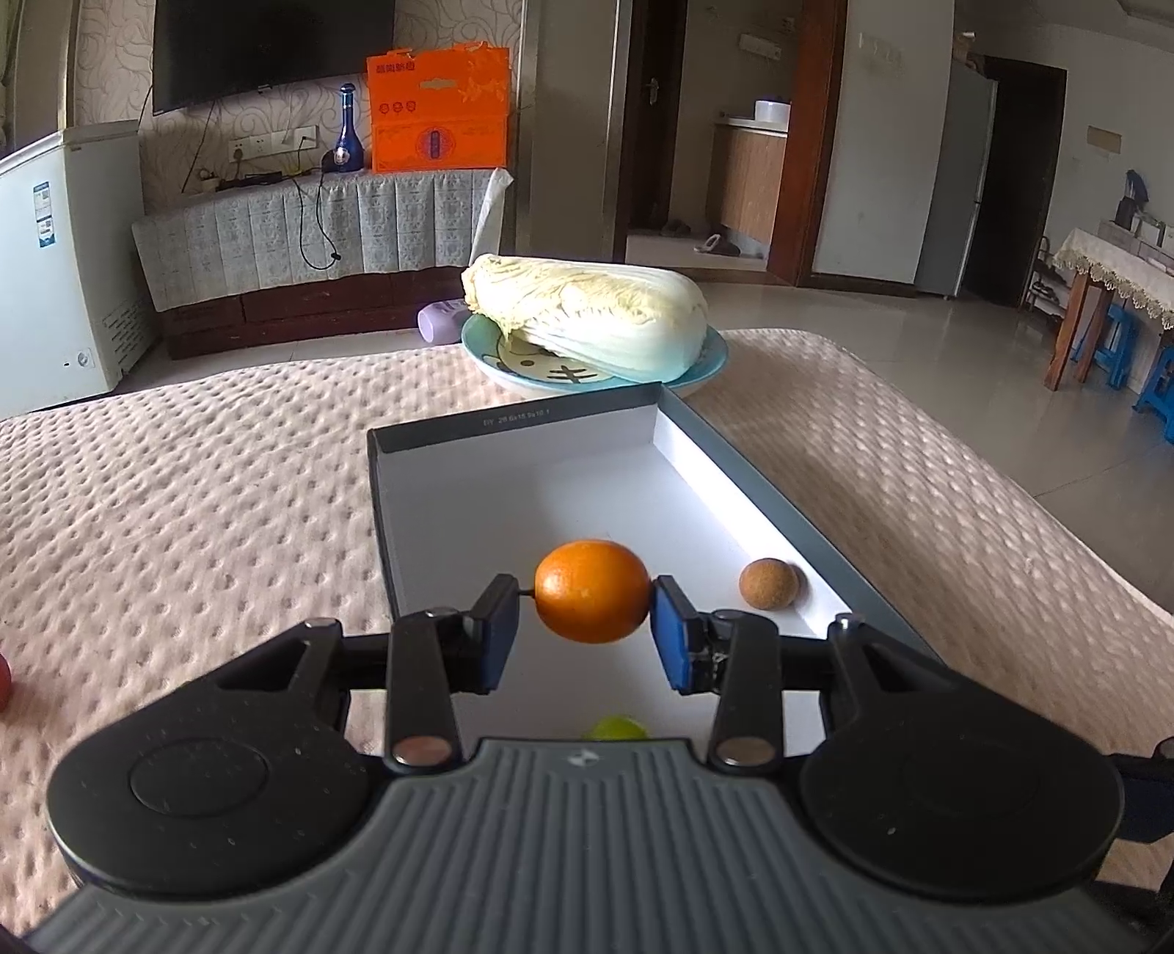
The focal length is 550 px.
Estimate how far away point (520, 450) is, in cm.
29.9
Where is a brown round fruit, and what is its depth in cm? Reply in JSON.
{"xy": [767, 584], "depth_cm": 22.0}
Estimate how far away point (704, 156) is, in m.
3.007
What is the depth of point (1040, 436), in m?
1.506
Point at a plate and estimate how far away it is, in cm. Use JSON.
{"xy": [698, 368], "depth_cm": 39.0}
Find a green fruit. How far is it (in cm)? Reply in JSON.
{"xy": [615, 729], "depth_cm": 15.8}
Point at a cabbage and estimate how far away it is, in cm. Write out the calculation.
Location: (588, 316)
Endpoints: (578, 361), (589, 262)
Size in the image = √((589 − 578)² + (361 − 262)²) = 100 px
Physical size ≈ 7.3 cm
Depth = focal length × physical size ÷ size in the image = 550 × 7.3 ÷ 100 = 40.1 cm
